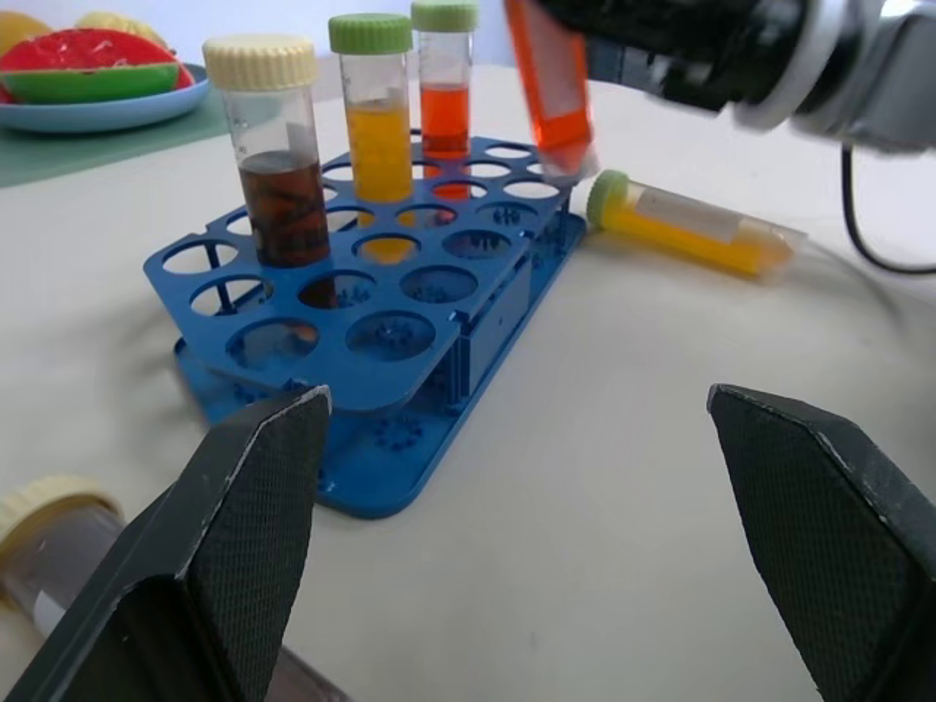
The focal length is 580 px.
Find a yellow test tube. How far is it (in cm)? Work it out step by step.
Location: (638, 212)
Endpoints: (589, 195), (787, 261)
Size in pixels = √((787 - 589)² + (261 - 195)²) = 209 px
Actual size ≈ 11.3 cm
Distance = focal length × actual size / size in pixels = 580 × 11.3 / 209 = 31.4 cm
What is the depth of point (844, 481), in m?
0.066
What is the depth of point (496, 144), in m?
0.345
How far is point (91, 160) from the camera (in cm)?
43.8
